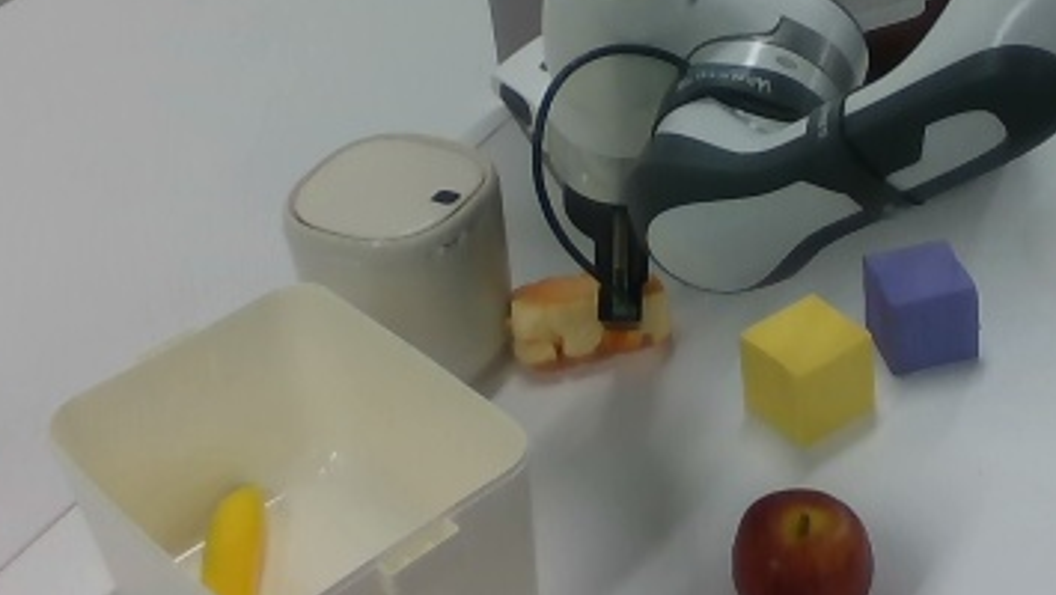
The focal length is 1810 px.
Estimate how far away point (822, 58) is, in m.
0.950
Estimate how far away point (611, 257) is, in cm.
111.6
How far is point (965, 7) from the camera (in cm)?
81.9
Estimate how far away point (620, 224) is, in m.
1.087
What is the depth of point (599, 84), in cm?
97.2
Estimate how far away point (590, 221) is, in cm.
109.4
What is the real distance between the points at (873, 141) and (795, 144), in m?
0.043
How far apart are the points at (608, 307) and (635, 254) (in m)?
0.037
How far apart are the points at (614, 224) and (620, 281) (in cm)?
5.0
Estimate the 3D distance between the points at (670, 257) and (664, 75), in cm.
10.8
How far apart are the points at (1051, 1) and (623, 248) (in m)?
0.391
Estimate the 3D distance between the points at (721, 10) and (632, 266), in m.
0.234
